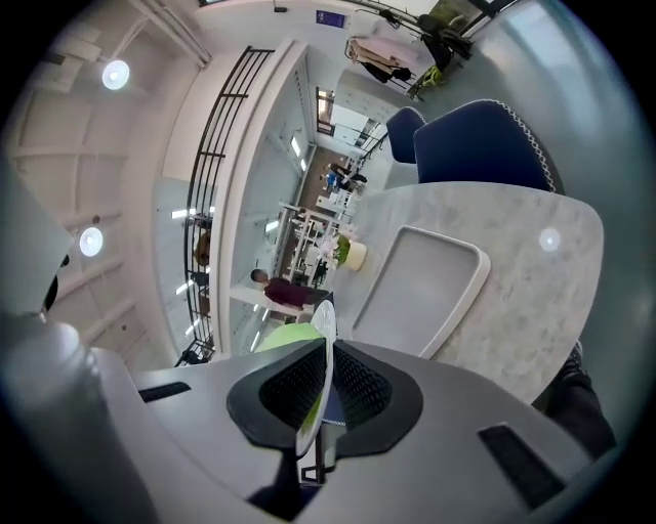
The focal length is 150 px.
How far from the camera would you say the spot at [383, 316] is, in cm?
42.6 centimetres.

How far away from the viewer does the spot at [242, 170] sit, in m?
2.271 metres.

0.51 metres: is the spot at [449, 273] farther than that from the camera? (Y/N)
N.

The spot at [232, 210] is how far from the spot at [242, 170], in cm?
74.6 centimetres.

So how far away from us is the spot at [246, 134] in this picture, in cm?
204.3 centimetres.

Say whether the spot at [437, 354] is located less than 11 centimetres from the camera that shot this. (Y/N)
N.

